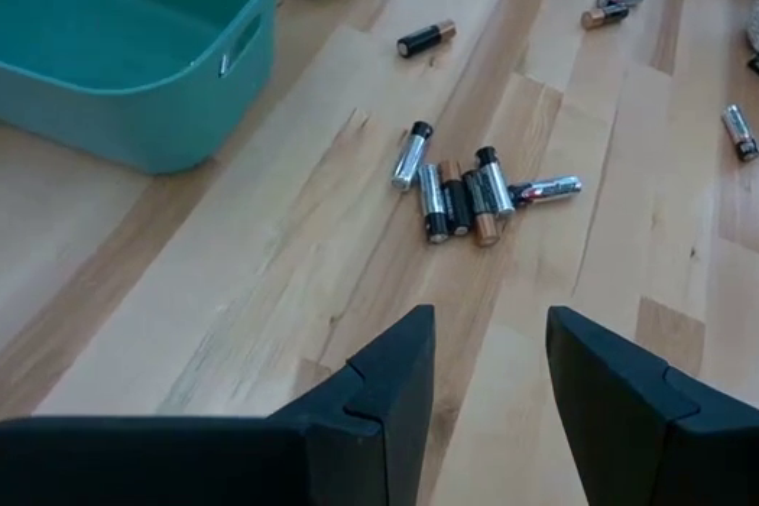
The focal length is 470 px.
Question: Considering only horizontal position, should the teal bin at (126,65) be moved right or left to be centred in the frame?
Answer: right

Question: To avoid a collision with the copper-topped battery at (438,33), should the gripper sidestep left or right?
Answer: right

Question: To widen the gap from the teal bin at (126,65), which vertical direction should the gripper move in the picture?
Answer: down

